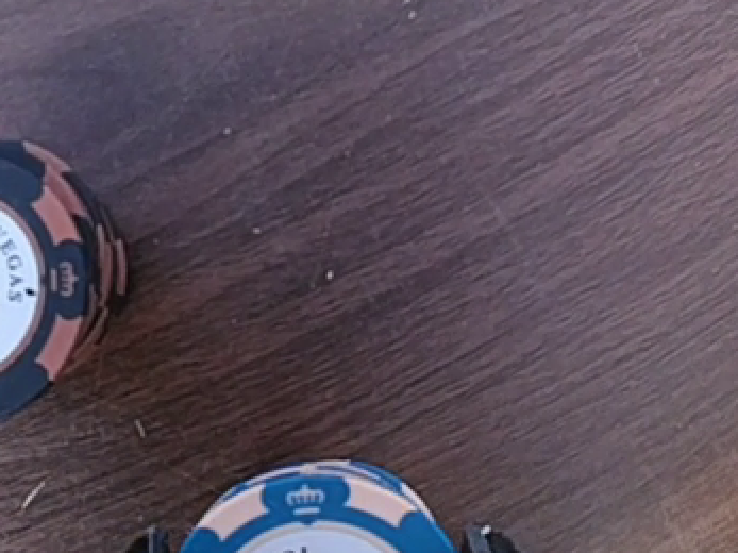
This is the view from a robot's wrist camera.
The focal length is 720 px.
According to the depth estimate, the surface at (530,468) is 13cm from the camera.
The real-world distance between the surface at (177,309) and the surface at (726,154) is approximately 12cm.
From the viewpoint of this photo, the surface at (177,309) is 13cm away.
